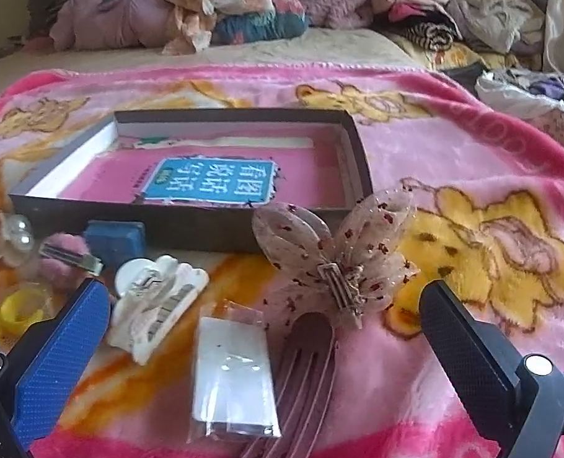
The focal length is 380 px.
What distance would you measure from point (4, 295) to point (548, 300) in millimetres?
400

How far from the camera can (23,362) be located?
0.227 feet

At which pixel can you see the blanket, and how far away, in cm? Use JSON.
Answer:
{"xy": [486, 154], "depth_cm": 41.3}

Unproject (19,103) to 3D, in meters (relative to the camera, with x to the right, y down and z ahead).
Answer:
(-0.546, -0.244, 0.621)

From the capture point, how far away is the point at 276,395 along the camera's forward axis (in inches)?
7.24

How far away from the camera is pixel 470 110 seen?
0.49 m

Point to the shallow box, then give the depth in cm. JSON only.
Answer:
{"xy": [33, 198], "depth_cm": 26.0}

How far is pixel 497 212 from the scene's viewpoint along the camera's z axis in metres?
0.32

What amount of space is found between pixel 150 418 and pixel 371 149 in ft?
1.17

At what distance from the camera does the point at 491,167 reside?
38.5 centimetres

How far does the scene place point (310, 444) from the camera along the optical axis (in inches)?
6.39

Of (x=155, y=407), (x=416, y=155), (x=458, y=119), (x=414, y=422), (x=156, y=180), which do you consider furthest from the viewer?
(x=458, y=119)

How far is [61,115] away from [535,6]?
1.96 meters

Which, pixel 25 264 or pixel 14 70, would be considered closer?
pixel 25 264

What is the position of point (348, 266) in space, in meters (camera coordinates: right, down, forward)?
(0.035, 0.020, 0.196)

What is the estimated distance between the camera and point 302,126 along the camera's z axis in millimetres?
443

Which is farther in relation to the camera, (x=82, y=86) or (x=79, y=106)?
(x=82, y=86)

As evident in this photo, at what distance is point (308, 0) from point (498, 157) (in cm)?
149.4

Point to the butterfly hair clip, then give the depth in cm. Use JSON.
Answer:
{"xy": [334, 248], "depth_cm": 19.9}

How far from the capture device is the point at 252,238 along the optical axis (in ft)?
0.87
